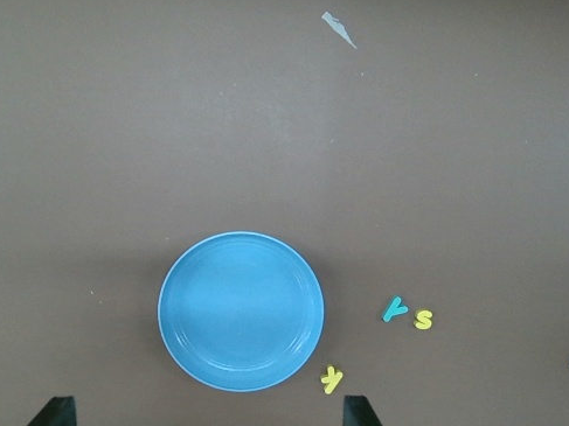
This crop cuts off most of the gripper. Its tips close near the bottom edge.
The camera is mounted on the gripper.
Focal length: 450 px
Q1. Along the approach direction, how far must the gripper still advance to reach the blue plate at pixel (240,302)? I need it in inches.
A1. 15 in more.

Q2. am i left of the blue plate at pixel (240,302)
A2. Yes

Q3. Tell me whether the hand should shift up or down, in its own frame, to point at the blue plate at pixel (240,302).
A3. Move the gripper down.

